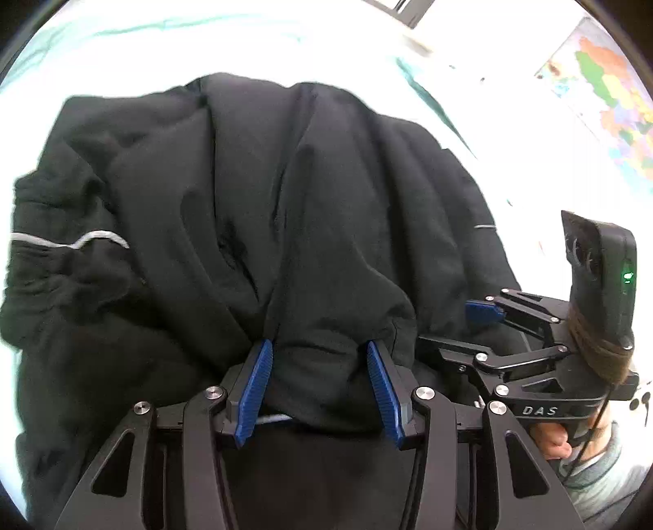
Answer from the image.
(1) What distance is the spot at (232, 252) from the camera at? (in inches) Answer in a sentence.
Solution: From the lens, the spot at (232, 252) is about 4.5 in away.
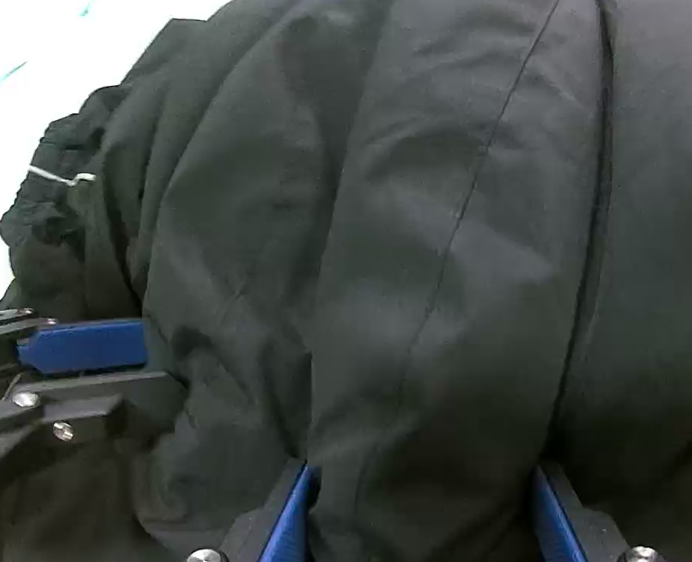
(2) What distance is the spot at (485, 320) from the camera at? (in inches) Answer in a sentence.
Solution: From the lens, the spot at (485, 320) is about 3.8 in away.
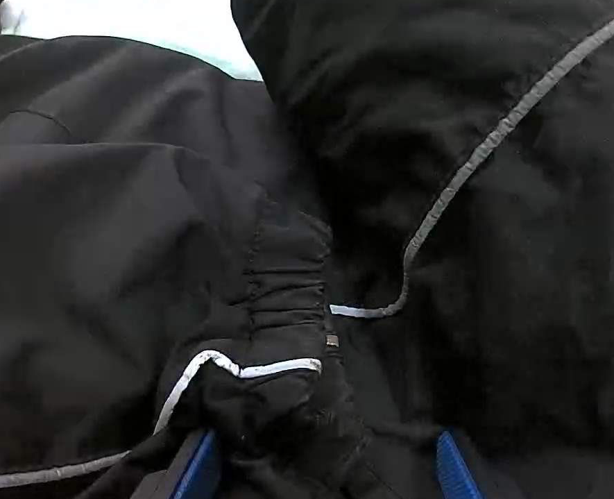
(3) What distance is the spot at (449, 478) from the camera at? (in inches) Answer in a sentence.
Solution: From the lens, the spot at (449, 478) is about 3.5 in away.
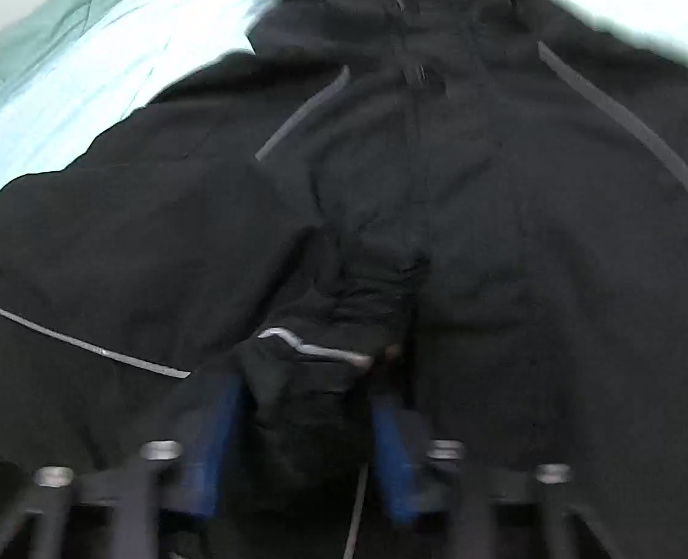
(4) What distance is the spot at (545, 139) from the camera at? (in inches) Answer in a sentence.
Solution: From the lens, the spot at (545, 139) is about 5.2 in away.
